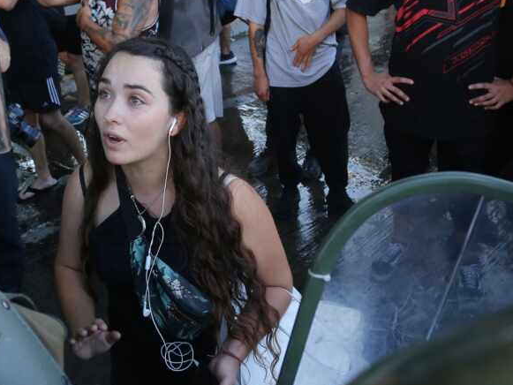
Camera distance of the fanny pack?
Options: 3.20 metres | 1.98 metres | 1.23 metres | 0.76 metres
1.23 metres

